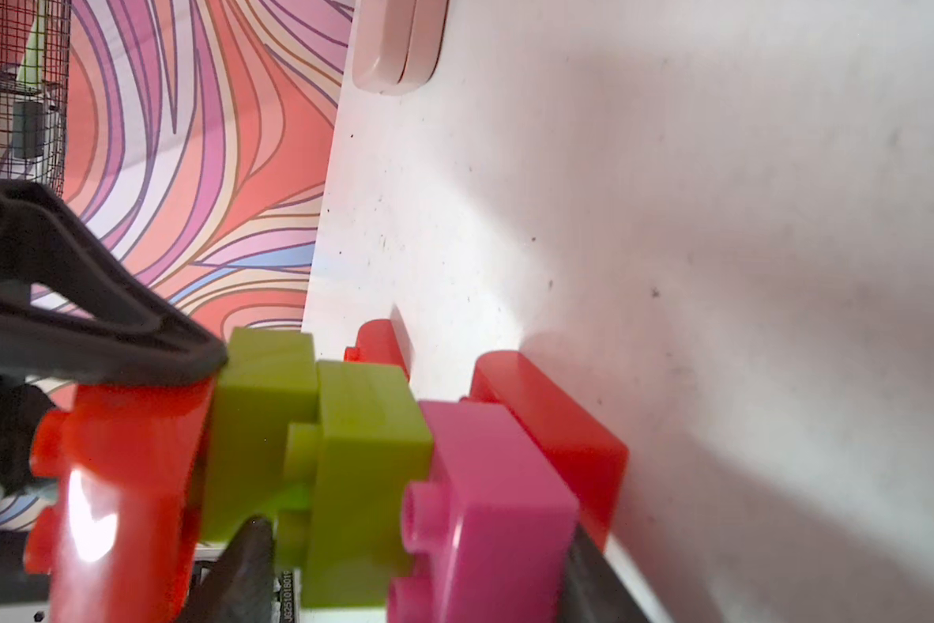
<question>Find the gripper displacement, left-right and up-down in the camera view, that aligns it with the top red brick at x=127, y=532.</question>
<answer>Shift it 4.1 cm to the left and 2.0 cm up.</answer>
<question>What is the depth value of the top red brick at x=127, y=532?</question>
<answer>That's 7.5 cm.</answer>
